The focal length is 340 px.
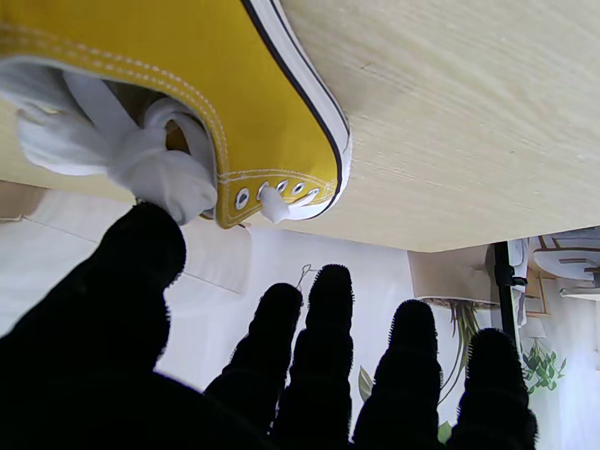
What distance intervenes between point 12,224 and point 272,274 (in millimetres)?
336

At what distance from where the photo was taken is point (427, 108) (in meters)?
0.19

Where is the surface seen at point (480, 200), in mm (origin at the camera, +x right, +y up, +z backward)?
(159, 21, -317)

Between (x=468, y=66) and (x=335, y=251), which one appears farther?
(x=335, y=251)

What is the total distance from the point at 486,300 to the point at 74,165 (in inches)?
28.03

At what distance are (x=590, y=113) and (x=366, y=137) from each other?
114mm

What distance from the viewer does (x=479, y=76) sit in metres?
0.17

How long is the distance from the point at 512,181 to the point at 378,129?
0.13 metres

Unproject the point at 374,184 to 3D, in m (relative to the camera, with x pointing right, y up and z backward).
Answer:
(0.062, 0.034, -0.294)

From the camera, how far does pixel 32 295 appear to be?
14.36 inches

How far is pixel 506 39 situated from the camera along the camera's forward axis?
0.15 m

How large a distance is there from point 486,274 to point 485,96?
58.1 cm

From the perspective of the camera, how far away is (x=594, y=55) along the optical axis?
151 millimetres

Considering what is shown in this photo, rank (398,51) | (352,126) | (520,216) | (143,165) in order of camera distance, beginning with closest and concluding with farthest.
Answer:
(143,165) < (398,51) < (352,126) < (520,216)

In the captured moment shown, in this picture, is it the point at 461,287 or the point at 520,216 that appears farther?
the point at 461,287

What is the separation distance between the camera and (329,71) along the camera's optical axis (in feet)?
0.55

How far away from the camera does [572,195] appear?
0.29 metres

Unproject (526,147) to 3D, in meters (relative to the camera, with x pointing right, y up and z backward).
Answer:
(0.141, 0.048, -0.227)

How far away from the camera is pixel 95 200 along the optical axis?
1.320 ft

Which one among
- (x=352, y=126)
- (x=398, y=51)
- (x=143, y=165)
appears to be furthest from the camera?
(x=352, y=126)

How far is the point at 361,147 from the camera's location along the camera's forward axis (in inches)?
9.30

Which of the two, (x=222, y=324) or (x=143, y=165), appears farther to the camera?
(x=222, y=324)

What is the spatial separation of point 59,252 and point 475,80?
44.4 centimetres
